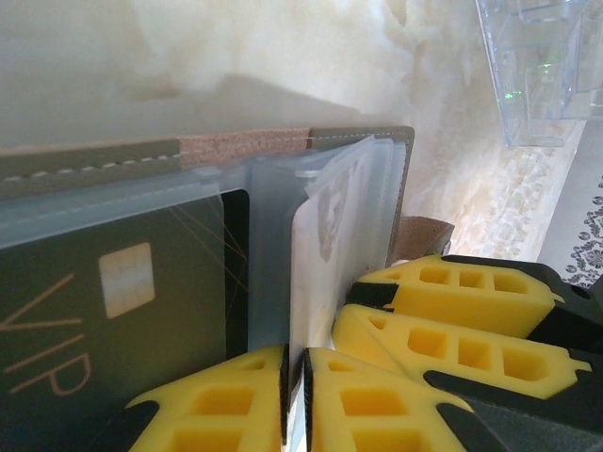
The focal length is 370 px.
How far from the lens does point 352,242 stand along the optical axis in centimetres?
11.4

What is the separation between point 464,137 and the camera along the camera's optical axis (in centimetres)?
19.0

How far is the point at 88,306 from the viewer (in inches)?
2.21

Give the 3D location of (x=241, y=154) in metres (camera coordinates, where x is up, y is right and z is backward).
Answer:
(0.016, -0.012, -0.081)

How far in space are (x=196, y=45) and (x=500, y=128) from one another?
0.217 metres

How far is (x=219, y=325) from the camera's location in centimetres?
8.2

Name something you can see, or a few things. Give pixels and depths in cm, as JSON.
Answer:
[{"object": "dark VIP card", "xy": [104, 301], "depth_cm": 5.8}]

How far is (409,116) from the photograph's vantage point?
5.55 inches

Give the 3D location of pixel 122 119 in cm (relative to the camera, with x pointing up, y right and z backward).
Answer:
(2.0, -3.1, -6.6)

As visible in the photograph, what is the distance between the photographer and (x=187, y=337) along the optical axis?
7.4 cm

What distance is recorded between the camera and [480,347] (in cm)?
9.9

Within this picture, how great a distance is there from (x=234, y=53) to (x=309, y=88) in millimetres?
26

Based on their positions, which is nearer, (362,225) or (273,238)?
(273,238)

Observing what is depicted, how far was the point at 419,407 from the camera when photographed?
0.063 m

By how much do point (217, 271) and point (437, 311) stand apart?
0.080 meters

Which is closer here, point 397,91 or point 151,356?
point 151,356

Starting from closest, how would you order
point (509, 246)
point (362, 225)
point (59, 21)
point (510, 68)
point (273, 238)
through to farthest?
point (59, 21) → point (273, 238) → point (362, 225) → point (510, 68) → point (509, 246)

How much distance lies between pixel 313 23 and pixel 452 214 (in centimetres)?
15.6
